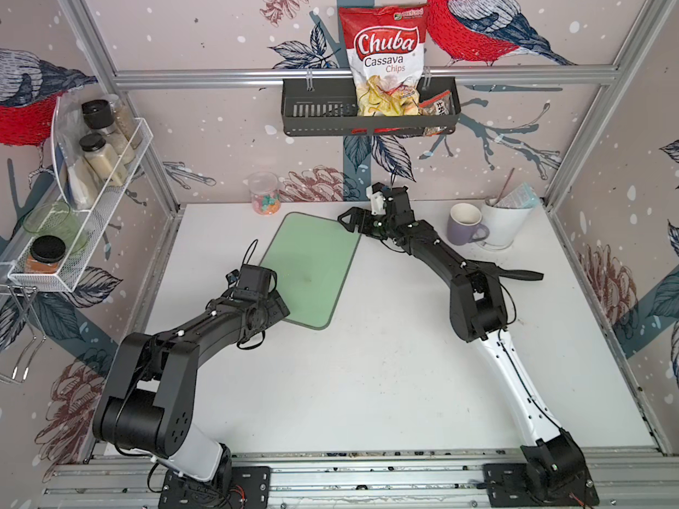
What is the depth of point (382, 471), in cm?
77.6
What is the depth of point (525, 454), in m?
0.69
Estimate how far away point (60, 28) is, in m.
0.80
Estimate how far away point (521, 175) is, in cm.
122.2
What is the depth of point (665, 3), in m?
0.81
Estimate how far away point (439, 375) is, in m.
0.89
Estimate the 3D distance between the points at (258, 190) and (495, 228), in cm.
65.9
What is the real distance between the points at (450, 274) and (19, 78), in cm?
86.9
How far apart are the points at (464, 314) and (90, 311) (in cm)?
81.0
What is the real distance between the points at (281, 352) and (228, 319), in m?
0.33
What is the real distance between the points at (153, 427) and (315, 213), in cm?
81.6
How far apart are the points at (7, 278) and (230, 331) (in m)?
0.36
